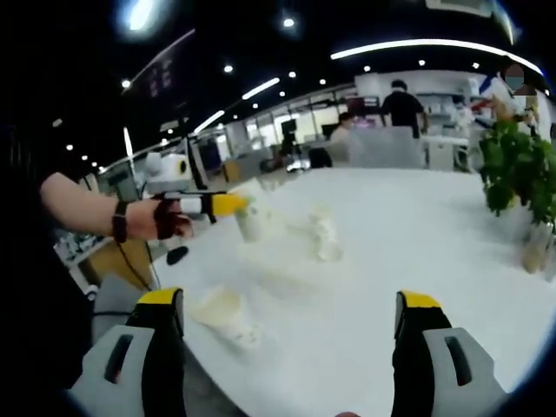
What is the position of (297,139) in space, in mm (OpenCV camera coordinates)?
(305, -2234, 5397)

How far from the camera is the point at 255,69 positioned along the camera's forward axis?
317.4cm

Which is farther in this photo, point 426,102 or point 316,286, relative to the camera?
point 426,102

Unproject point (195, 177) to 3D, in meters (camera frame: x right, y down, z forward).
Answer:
(-0.452, -0.168, 0.819)

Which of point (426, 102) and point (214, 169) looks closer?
point (426, 102)

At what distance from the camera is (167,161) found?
24.6 centimetres

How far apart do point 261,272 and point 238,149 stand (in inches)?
222.47

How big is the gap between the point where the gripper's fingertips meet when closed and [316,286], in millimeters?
236

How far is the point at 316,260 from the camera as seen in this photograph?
416 millimetres

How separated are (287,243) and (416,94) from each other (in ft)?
16.530

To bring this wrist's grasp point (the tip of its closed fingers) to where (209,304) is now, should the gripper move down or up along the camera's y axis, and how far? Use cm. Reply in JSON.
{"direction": "down", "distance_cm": 8.0}

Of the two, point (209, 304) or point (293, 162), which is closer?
point (209, 304)

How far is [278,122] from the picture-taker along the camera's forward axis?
5306mm

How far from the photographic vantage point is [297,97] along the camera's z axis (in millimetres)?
4967

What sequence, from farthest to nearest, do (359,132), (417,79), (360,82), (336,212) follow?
1. (360,82)
2. (417,79)
3. (359,132)
4. (336,212)

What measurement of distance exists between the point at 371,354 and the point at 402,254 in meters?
0.242

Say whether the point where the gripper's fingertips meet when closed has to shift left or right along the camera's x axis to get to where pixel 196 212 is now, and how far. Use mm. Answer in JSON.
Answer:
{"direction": "left", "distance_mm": 142}

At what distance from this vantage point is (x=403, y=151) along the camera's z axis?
909 mm

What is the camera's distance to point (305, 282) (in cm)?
35.8

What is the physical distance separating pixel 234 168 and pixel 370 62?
4975 millimetres

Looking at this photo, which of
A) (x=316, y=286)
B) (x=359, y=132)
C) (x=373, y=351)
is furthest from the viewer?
(x=359, y=132)

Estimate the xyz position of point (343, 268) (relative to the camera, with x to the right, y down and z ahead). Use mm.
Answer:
(119, 121, 367)

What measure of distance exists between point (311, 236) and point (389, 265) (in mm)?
237

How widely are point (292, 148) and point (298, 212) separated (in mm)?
4976

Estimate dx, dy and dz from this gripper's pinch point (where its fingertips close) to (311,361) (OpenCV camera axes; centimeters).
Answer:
(2.2, 15.8, 6.9)

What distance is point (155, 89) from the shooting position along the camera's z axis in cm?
50.8

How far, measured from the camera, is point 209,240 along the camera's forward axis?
63.6 cm
